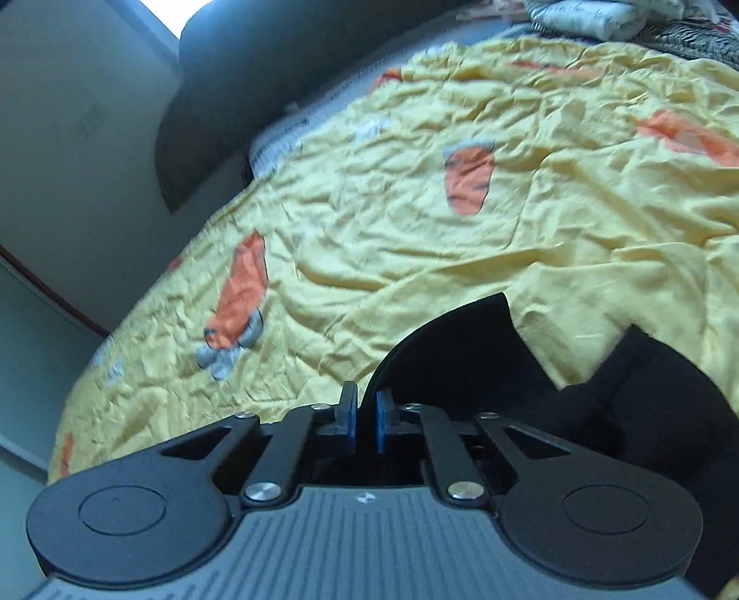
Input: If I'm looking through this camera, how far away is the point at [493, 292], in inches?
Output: 7.1 inches
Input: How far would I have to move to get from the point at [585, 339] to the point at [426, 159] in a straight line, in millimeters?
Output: 224 millimeters
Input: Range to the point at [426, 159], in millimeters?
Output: 293 millimeters
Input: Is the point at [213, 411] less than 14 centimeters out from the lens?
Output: no
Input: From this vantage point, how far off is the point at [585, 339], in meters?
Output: 0.135 meters
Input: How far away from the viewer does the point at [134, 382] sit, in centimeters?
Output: 39.9 centimeters
